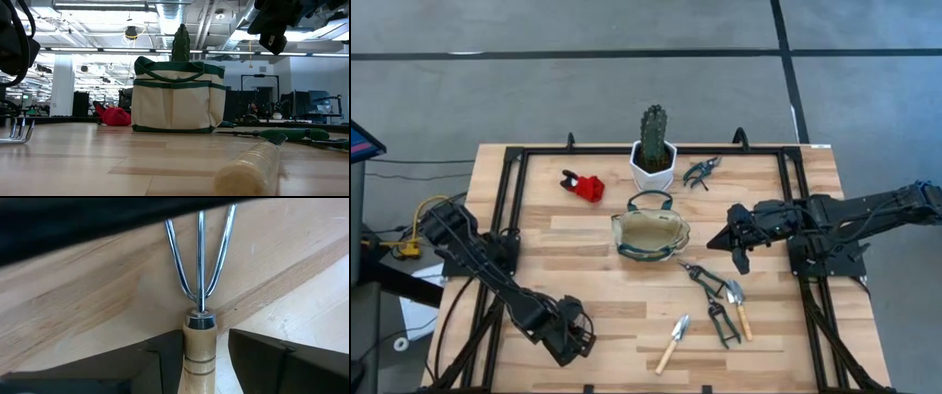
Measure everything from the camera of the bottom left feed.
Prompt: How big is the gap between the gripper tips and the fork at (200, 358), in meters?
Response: 0.011 m

